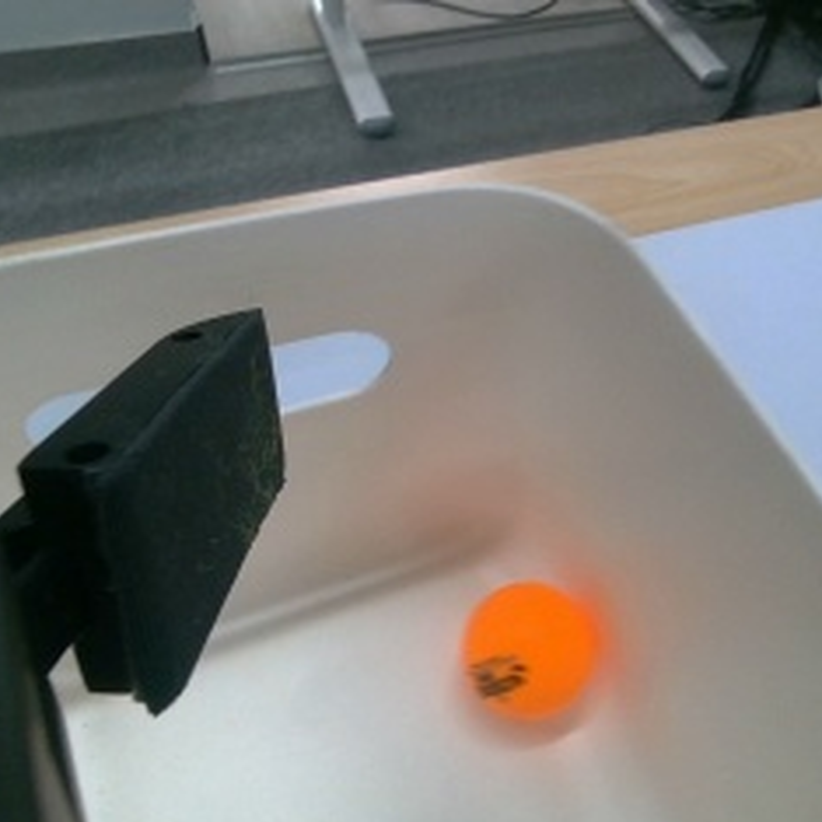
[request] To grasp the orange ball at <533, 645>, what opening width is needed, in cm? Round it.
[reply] 4 cm
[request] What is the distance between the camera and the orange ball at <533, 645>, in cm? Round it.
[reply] 23 cm
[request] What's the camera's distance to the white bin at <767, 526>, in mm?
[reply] 141 mm
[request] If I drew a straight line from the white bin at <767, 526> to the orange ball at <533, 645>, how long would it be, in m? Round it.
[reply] 0.11 m
